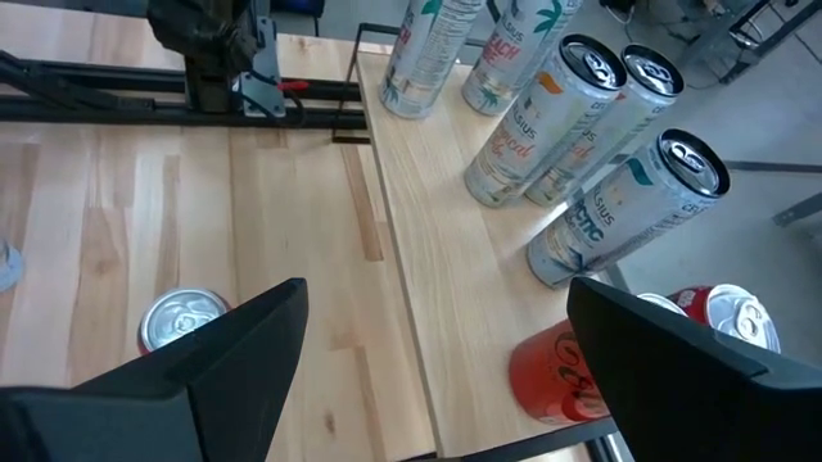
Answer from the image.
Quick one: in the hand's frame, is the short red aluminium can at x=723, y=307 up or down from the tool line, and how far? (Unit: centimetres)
down 7.9 cm

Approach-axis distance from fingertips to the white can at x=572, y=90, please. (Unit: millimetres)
197 mm

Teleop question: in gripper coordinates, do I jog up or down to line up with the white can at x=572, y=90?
up

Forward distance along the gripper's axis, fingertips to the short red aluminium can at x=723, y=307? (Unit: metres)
0.124 m

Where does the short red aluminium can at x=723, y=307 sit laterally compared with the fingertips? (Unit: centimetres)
right 18.2 cm

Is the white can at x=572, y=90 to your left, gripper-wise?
nope

